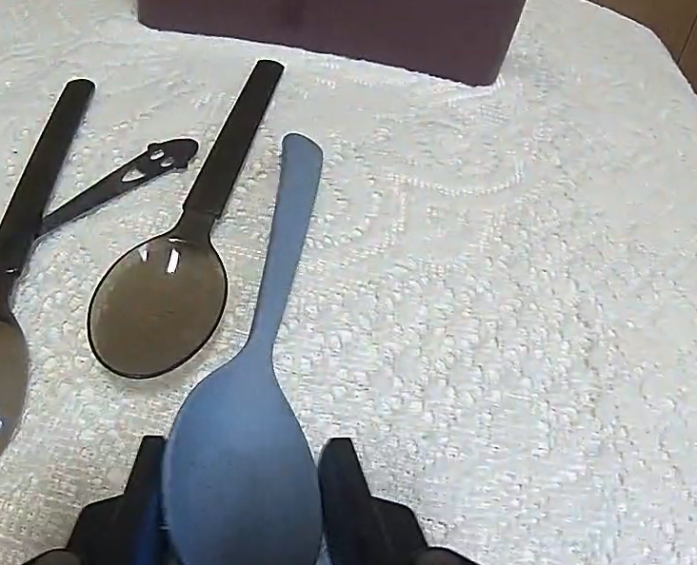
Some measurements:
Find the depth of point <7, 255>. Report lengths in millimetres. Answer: Maybe 149 mm.
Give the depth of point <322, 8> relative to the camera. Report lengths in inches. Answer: Roughly 10 in.
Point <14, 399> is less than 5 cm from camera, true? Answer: no
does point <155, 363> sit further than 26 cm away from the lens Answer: no
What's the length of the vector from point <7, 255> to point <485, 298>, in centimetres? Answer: About 14 cm, straight-line.
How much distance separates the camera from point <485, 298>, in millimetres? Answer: The depth is 177 mm.
